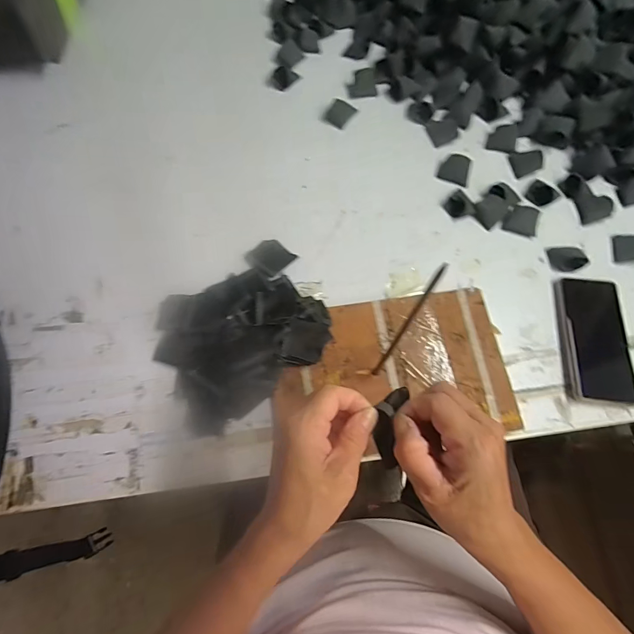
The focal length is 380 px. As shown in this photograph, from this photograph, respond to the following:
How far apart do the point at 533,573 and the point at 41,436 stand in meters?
0.47

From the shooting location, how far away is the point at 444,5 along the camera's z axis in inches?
23.90

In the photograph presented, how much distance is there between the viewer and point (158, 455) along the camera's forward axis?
40.7cm

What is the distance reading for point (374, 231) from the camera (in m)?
0.53

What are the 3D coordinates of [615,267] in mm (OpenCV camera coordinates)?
(397, -62, 528)

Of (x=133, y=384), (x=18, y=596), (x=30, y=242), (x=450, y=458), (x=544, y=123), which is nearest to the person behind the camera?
(x=450, y=458)

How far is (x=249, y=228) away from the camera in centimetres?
52.0

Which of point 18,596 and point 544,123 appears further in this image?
point 18,596

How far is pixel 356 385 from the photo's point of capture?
1.427 feet

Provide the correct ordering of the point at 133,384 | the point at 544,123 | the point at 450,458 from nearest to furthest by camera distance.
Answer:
the point at 450,458 → the point at 133,384 → the point at 544,123

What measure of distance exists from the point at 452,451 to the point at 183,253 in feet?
1.34

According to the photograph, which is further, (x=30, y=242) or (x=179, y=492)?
(x=179, y=492)

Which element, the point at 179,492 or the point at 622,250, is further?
the point at 179,492

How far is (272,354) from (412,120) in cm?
43.2

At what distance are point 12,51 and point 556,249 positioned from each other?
31.39 inches

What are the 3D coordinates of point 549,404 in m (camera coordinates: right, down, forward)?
(0.271, 0.105, 0.450)

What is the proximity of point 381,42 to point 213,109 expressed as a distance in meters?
0.31

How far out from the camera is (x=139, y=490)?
391 millimetres

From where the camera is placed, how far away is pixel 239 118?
1.931ft

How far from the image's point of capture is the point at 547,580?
0.792 feet

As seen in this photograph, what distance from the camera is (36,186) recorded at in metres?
0.53

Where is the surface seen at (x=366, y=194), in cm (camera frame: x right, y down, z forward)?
(6.9, -17.1, 55.9)

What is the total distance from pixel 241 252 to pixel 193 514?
2.992 feet
